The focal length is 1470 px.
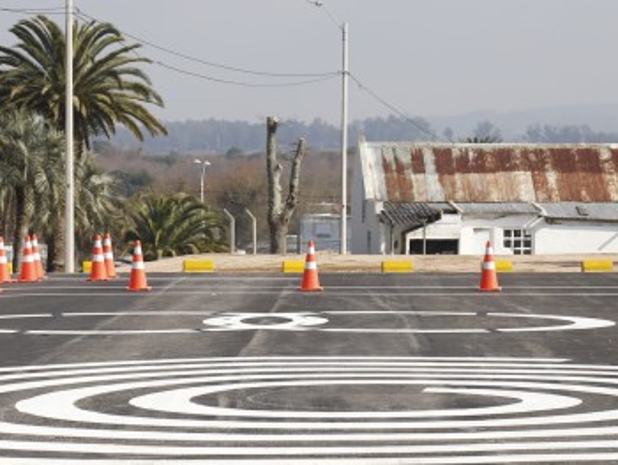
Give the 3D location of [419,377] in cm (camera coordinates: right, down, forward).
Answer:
(99, 130, 1324)

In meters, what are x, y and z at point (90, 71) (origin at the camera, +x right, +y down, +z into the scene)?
(-8.28, -6.11, 56.39)

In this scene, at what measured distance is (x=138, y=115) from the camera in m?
57.7

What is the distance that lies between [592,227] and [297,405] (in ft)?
163

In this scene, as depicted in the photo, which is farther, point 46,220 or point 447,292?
point 46,220

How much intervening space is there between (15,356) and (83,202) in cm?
4238

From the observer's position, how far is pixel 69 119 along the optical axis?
3792cm

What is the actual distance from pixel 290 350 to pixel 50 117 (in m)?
42.5

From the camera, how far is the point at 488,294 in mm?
24460

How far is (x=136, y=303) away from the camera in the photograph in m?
22.5

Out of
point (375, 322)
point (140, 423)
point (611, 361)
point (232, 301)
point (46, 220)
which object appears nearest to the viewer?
point (140, 423)

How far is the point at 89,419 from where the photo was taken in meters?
10.8

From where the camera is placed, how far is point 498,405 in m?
11.4

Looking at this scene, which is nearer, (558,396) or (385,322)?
(558,396)

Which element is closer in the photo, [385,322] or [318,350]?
[318,350]

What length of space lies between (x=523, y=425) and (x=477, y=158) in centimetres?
5264

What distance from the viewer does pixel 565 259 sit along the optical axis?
126ft

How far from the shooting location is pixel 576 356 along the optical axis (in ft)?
49.5

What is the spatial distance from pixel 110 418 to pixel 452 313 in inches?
405

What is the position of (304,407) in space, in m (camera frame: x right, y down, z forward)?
(-0.03, 1.34, 11.30)

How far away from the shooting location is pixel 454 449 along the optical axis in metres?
9.35

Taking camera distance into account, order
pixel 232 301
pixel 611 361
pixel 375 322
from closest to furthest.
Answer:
pixel 611 361, pixel 375 322, pixel 232 301

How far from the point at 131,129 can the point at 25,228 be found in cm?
594
